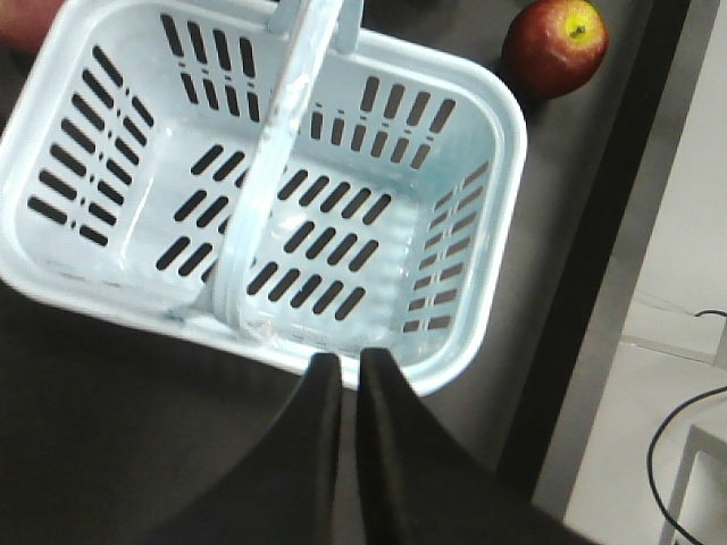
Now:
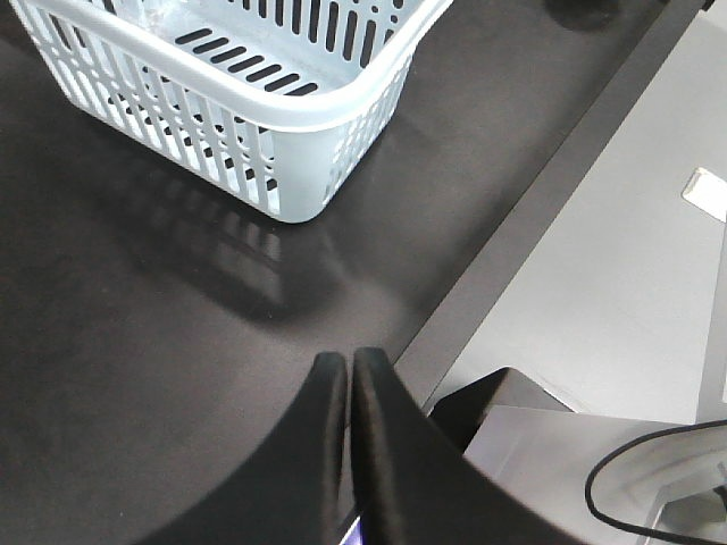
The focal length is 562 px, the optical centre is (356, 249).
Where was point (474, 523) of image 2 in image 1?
on the gripper
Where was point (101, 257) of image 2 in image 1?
[232, 447]
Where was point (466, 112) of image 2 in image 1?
hidden
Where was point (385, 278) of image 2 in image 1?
[475, 385]
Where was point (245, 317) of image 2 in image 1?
hidden
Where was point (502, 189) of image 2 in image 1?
[550, 257]
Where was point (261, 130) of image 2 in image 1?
hidden
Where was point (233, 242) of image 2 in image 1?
hidden
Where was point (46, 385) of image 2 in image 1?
out of view
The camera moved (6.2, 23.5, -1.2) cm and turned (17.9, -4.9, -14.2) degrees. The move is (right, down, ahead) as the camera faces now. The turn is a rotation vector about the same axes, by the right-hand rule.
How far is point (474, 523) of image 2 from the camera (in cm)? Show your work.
Same point in image 1: it moves with the camera, so can't triangulate
Estimated depth ≈ 6.2 cm
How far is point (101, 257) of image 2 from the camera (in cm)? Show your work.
Same point in image 1: (232, 447)
Lens distortion: small
Without the rotation = (232, 447) rotated by (-17.9, 4.9, 14.2) degrees = (190, 629)
Shift in y = 629 - 257 = 372 px
Pixels from centre = 629 - 249 = 380 px
Depth = (focal length * move down - pixels from centre * move ahead) / shift = (562 * 23.5 - 380 * (-1.2)) / 372 = (13207 - (-456)) / 372 = 13663 / 372 = 36.7 cm
